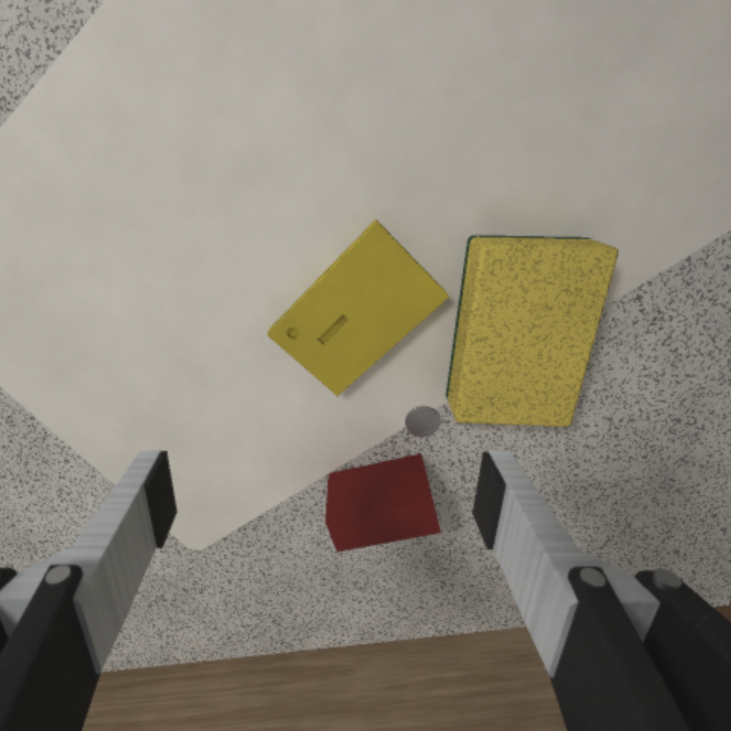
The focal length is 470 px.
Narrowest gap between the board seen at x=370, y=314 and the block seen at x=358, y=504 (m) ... 0.065 m
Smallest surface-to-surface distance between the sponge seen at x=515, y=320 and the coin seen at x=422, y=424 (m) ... 0.012 m
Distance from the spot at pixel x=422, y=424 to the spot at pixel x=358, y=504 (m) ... 0.069 m
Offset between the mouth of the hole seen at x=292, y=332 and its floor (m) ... 0.003 m
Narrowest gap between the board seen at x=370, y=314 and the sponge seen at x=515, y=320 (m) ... 0.008 m
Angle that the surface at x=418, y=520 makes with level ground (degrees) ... 0°
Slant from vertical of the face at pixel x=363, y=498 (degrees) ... 0°
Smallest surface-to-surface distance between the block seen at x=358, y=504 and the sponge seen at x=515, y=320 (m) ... 0.046 m
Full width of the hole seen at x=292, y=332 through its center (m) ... 0.007 m
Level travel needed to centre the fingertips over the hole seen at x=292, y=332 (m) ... 0.027 m
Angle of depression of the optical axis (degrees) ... 65°
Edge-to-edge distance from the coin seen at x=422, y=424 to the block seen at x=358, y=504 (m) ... 0.015 m
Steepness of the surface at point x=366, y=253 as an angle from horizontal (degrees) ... 0°
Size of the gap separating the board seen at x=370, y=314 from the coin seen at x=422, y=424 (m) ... 0.046 m
